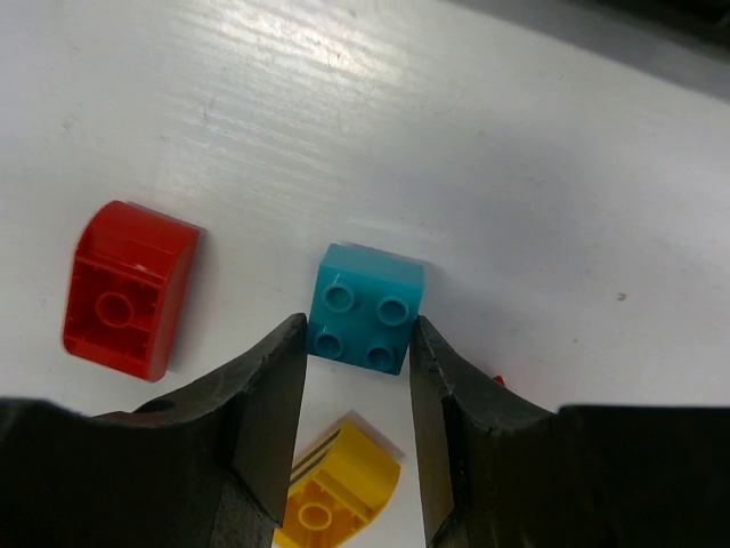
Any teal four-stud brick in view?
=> yes
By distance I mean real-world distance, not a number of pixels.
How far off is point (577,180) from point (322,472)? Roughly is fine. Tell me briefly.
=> About 0.14 m, straight-line.
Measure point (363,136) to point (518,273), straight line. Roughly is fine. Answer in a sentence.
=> It comes to 0.07 m.
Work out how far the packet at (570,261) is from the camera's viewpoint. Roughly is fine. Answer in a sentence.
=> No packet in view, so I can't say.
